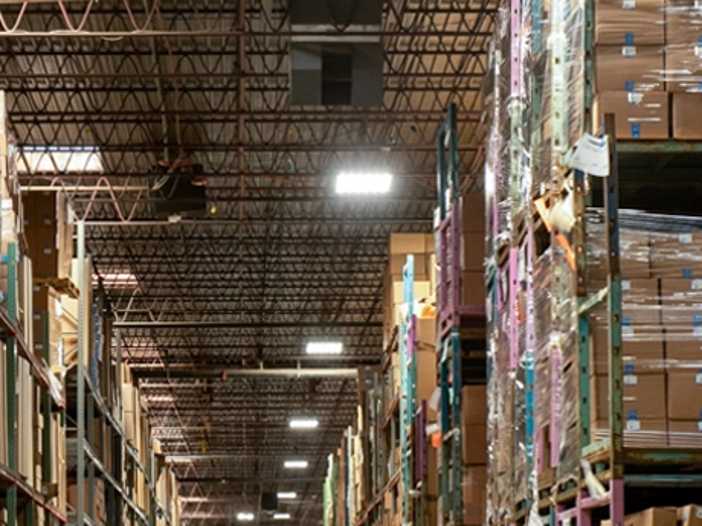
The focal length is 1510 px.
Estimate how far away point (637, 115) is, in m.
7.363
